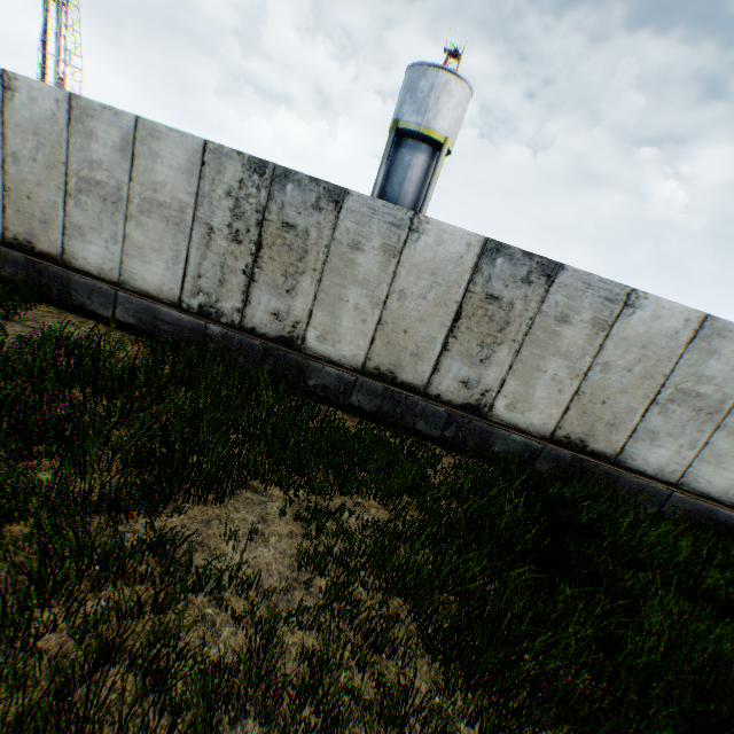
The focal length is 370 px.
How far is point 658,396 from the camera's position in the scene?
6301 millimetres

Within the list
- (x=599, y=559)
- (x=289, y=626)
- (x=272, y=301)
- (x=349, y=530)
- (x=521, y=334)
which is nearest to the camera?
(x=289, y=626)

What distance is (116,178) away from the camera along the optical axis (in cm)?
645

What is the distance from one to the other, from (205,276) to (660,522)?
9.35 metres

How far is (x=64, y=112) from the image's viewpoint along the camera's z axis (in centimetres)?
625

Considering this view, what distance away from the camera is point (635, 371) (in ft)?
20.4

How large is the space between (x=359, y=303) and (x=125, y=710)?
5517mm

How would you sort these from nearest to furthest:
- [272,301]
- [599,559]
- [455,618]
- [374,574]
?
1. [455,618]
2. [374,574]
3. [599,559]
4. [272,301]

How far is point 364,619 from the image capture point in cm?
321

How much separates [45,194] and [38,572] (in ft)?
23.1

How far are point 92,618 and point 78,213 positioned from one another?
7.06m

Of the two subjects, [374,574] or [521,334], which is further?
[521,334]

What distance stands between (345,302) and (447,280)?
5.92 feet

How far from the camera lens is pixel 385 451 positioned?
624cm

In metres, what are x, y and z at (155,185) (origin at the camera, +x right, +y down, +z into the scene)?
(-3.68, -3.17, 6.39)

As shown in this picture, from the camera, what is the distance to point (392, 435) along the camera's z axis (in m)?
6.70

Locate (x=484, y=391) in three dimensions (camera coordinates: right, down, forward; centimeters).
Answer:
(214, 45, 668)

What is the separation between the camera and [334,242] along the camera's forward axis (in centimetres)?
627

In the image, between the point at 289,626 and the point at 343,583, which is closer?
the point at 289,626

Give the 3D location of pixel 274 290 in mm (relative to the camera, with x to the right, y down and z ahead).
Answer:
(-1673, -1382, 6652)

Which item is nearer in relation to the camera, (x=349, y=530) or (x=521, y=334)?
(x=349, y=530)

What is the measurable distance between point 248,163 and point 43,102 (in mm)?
3715

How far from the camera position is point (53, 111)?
6266mm
